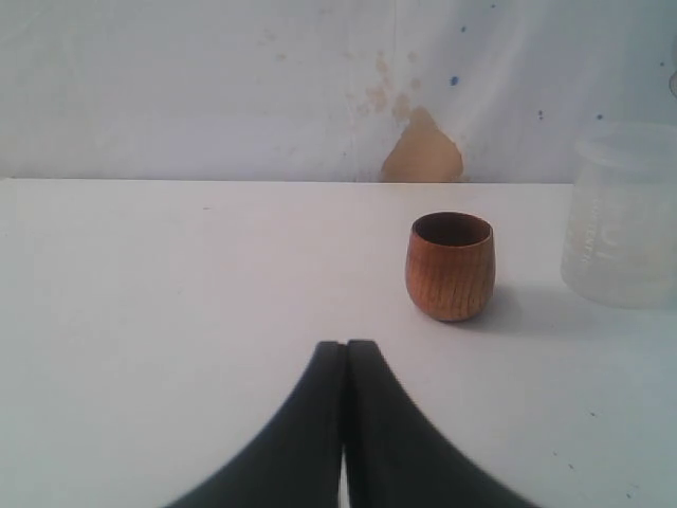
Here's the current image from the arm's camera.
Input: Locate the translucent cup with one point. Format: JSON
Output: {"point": [624, 222]}
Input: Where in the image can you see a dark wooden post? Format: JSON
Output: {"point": null}
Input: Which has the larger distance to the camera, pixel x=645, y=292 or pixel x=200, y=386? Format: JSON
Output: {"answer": "pixel x=645, y=292"}
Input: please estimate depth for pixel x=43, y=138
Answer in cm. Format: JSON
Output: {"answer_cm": 76.3}
